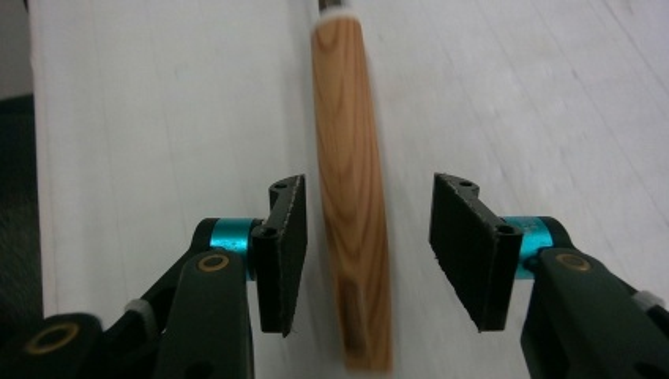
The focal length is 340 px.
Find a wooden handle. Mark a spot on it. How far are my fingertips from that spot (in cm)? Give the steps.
Where the fingertips would meet: pixel (361, 209), depth ≈ 11.2 cm
Wooden handle: pixel (352, 158), depth ≈ 10.9 cm
Forward = object depth - fingertip depth = 10.9 - 11.2 = -0.3 cm
Right of the fingertips ≈ -0.3 cm
Down from the fingertips ≈ -1.6 cm
Total distance = √(forward² + right² + down²) = √((-0.3)² + (-0.3)² + (-1.6)²) = 1.7 cm
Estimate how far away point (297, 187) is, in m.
0.092
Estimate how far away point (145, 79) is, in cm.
14.0
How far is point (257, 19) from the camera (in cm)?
14.9
